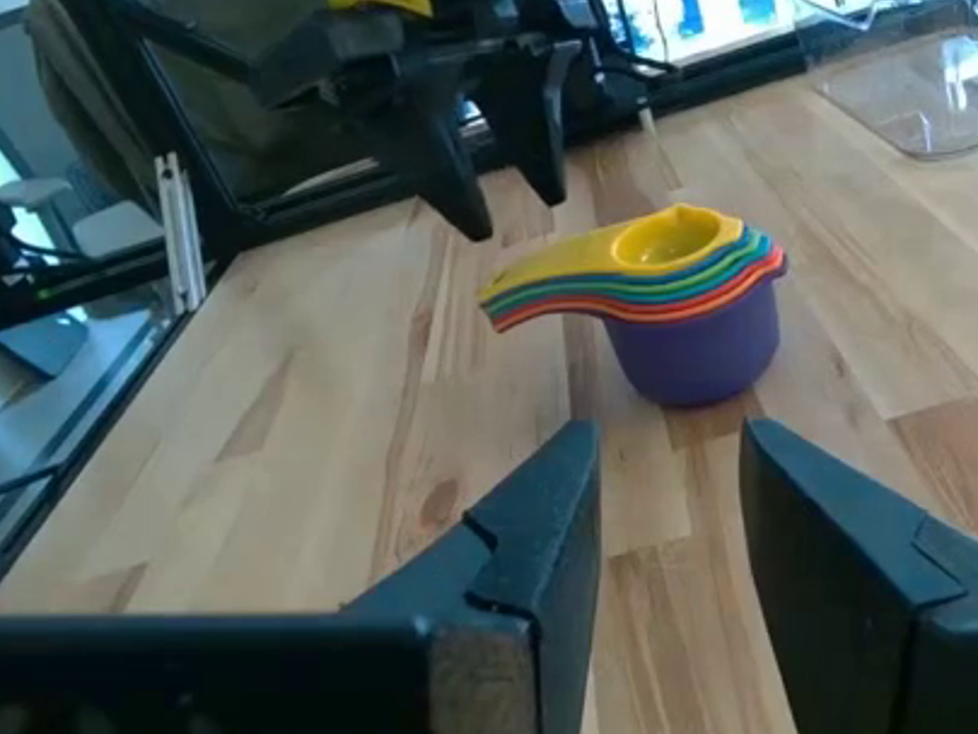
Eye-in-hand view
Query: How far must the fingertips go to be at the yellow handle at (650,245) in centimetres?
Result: 26.6
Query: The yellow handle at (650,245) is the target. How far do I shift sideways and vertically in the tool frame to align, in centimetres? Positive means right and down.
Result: (1.1, 4.3)
